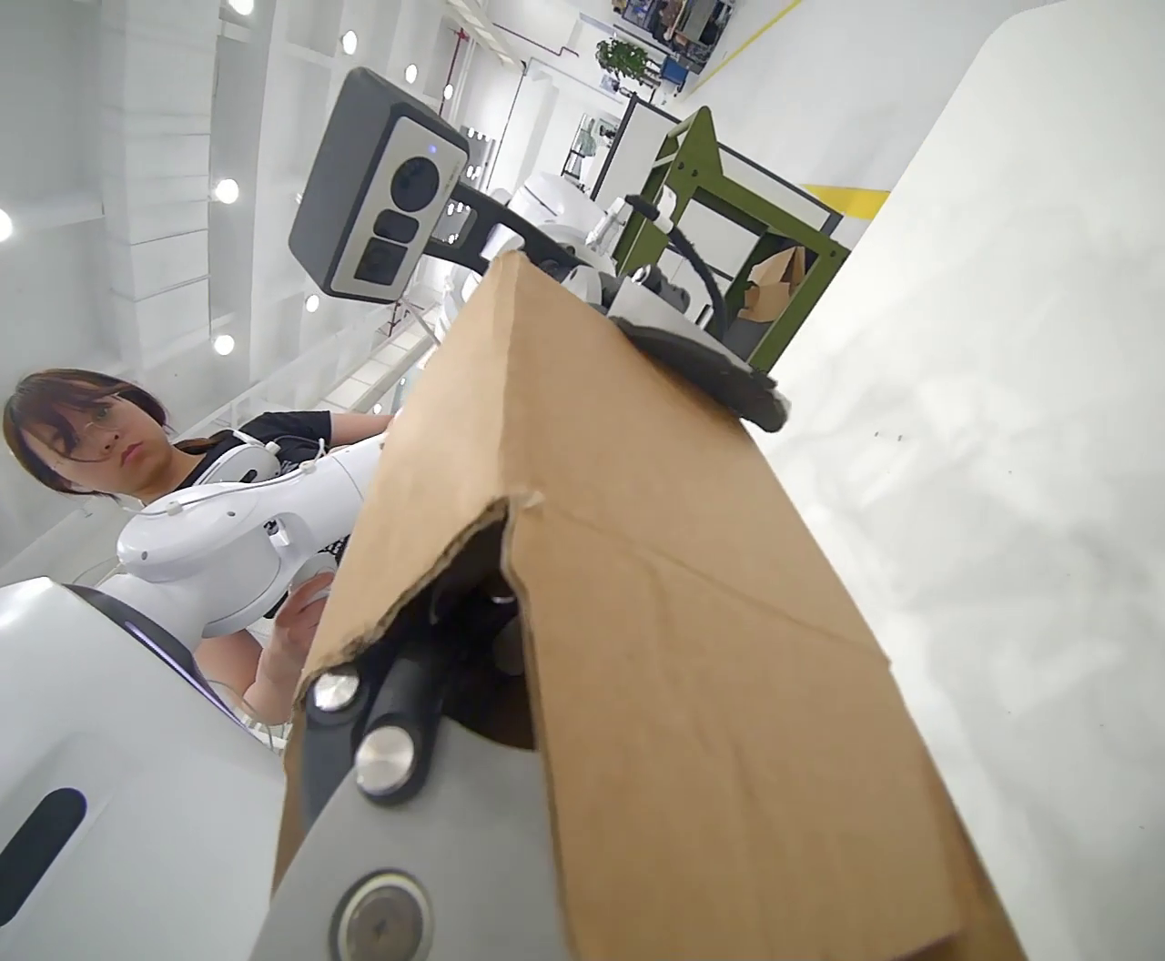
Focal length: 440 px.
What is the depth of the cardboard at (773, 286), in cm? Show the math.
Actual size ≈ 15.3 cm
Edge pixels: (764, 322), (783, 250)
Size in the image = √((783 - 764)² + (322 - 250)²) = 74 px
Distance = focal length × actual size / size in the image = 440 × 15.3 / 74 = 91.0 cm
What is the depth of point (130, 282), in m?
2.947
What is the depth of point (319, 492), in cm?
43.8
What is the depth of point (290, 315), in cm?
431.8
